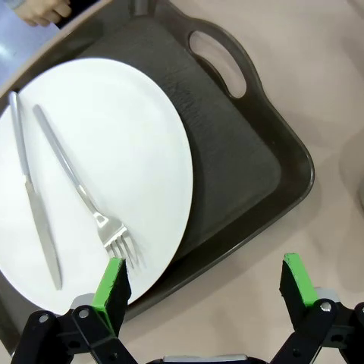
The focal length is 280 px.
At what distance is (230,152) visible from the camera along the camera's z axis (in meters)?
0.238

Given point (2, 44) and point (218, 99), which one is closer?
point (218, 99)

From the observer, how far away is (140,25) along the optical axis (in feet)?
0.888

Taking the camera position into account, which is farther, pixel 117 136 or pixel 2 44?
pixel 2 44

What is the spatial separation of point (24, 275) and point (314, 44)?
0.387m

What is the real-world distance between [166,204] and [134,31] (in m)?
0.195

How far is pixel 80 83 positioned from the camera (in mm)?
258

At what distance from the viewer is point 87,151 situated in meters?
0.253

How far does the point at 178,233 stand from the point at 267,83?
16.1 cm

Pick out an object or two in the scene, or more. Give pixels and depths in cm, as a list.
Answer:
- steel knife (31, 201): 25.8 cm

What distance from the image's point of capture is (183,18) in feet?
0.793

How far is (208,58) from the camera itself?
257mm

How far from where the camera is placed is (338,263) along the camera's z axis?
8.33 inches

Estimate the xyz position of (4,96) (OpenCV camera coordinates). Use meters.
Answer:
(-0.216, -0.103, 0.274)

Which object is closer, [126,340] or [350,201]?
[350,201]

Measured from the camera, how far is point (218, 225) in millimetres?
232

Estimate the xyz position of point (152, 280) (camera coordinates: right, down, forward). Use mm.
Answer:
(-26, 82, 220)

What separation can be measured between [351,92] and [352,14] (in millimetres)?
112
